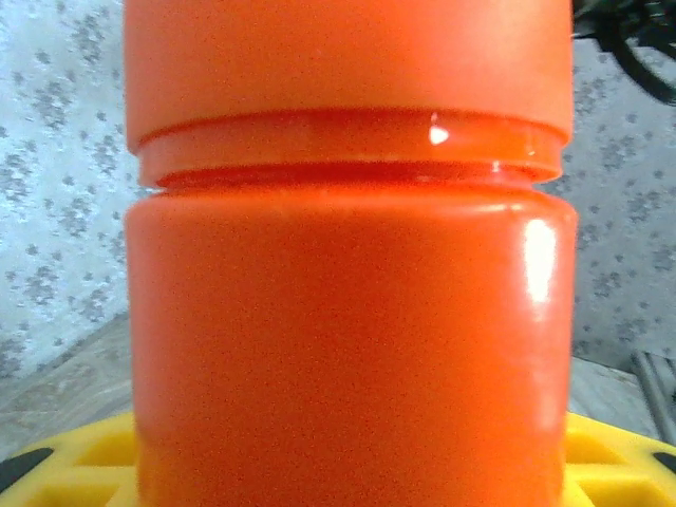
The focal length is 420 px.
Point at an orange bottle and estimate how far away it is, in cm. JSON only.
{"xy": [351, 259], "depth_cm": 4.4}
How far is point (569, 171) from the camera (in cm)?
59.1
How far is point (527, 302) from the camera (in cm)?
4.8
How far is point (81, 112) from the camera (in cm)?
47.2
